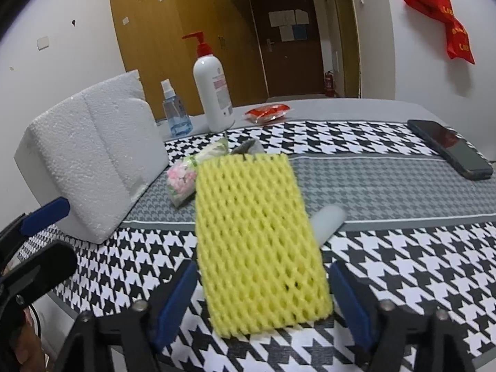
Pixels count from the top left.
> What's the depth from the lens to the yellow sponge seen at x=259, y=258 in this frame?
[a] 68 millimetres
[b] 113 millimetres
b
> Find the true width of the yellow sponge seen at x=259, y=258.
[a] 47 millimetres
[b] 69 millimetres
b
